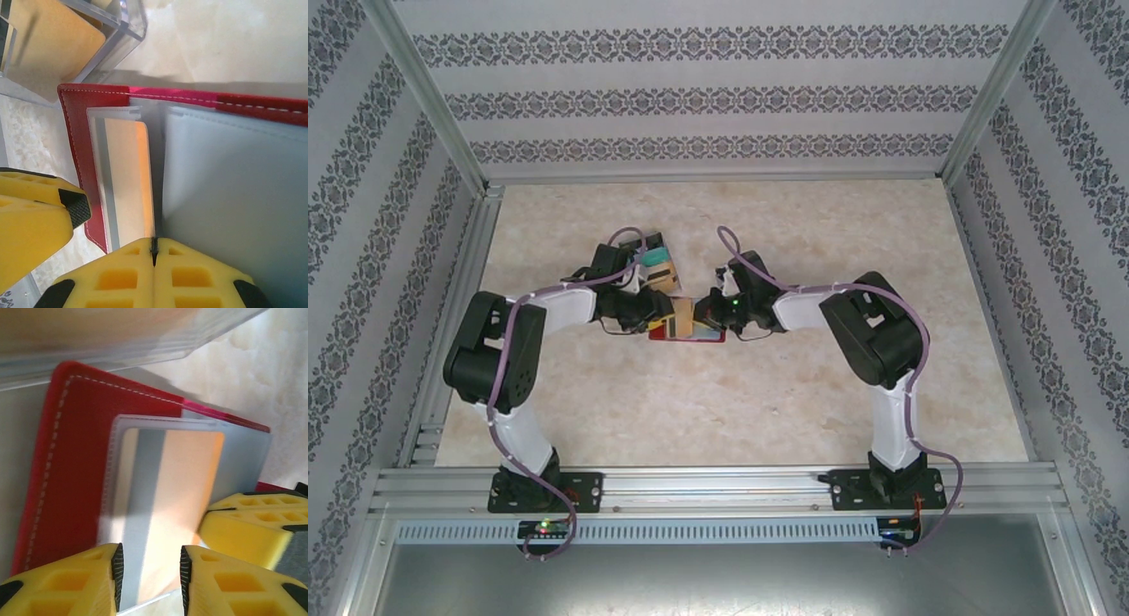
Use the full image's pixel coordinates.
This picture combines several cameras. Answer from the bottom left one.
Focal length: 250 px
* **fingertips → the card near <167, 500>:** 0.027m
